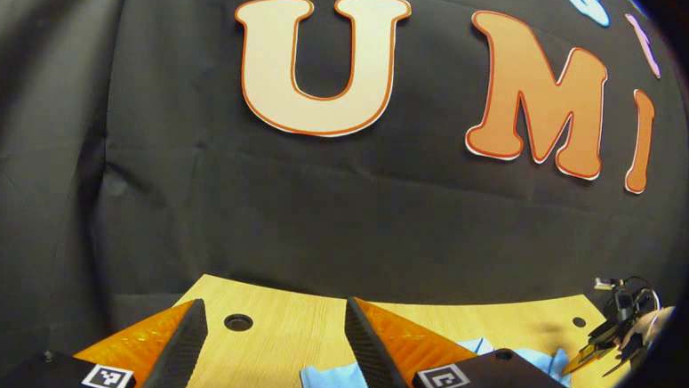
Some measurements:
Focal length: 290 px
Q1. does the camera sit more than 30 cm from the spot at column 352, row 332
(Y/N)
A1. N.

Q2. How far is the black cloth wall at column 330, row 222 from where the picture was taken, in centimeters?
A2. 54.5 cm.

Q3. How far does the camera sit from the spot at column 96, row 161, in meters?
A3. 0.392 m.

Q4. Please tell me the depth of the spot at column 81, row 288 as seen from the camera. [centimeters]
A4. 35.7 cm.

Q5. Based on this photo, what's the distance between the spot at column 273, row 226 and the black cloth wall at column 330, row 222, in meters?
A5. 0.116 m.

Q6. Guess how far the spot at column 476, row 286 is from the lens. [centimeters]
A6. 58.2 cm.

